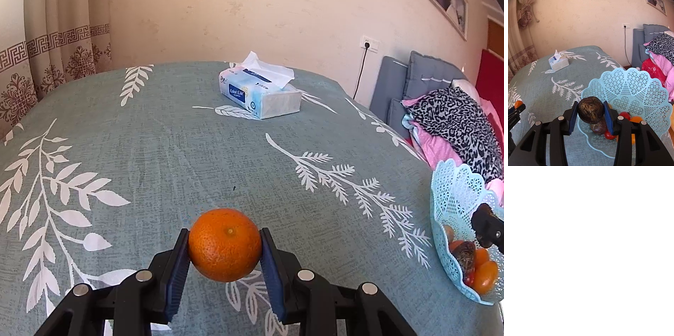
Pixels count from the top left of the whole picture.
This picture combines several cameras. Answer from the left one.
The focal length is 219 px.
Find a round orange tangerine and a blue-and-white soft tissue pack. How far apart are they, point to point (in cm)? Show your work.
Round orange tangerine: at (225, 250), depth ≈ 9.9 cm
Blue-and-white soft tissue pack: at (260, 92), depth ≈ 29.5 cm
Difference in the image plane ≈ 16.5 cm
Depth difference = 29.5 − 9.9 = 19.6 cm
Total distance = √(difference in the image plane² + depth difference²) = √(16.5² + 19.6²) = 25.6 cm
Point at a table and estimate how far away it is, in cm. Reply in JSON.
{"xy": [155, 165], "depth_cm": 23.4}
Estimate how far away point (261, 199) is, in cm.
20.8
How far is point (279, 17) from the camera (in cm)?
88.1
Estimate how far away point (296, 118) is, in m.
0.332
